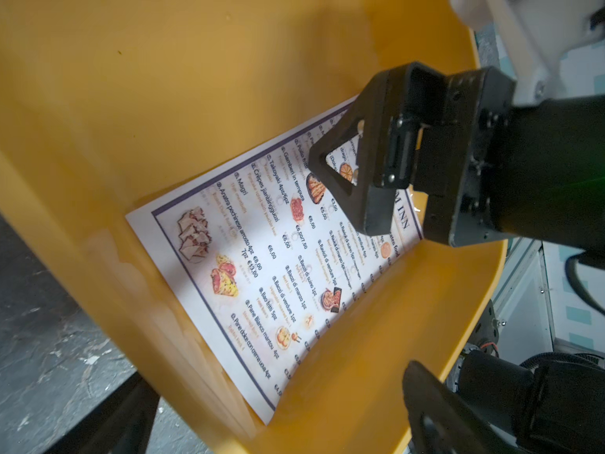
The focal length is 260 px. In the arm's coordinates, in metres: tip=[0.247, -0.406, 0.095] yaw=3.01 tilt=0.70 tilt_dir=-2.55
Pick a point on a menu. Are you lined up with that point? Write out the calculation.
Menu: at (264, 260)
Where the gripper would land if lowered straight down: (213, 315)
Gap right in the image ≈ 0.035 m
Gap up in the image ≈ 0.029 m
Image right, in the arm's axes = (cos(yaw), sin(yaw)) = (cos(3.01), sin(3.01)) = (-0.991, 0.131)
Image up, in the arm's axes = (-sin(yaw), cos(yaw)) = (-0.131, -0.991)
Move = gap right × image right + gap up × image up = 0.035 × (-0.991, 0.131) + 0.029 × (-0.131, -0.991) = (-0.038, -0.024) m
New position = tip + move = (0.247, -0.406) + (-0.038, -0.024) = (0.209, -0.430) m
Length of the move = √((-0.038)² + (-0.024)²) = 0.045 m
Lined up (within 0.02 m)? 0.045 ≥ 0.02, so no
